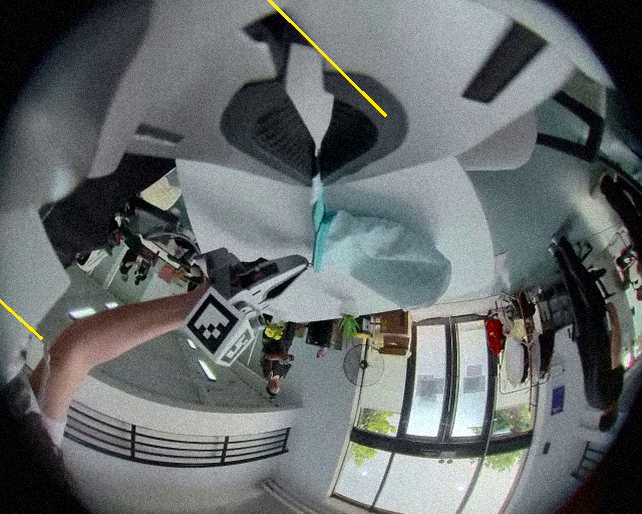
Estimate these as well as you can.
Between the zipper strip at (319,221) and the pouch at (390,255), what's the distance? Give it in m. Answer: 0.094 m.
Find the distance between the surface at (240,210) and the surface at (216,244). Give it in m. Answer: 0.175 m.
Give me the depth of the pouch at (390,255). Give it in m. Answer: 0.174 m.
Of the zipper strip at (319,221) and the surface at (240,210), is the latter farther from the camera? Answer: Yes.
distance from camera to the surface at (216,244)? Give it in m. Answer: 0.327 m.
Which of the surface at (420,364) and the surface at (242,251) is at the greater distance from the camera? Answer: The surface at (420,364).
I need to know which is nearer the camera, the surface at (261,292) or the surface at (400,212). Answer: The surface at (400,212).
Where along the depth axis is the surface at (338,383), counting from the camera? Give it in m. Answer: 2.539 m.
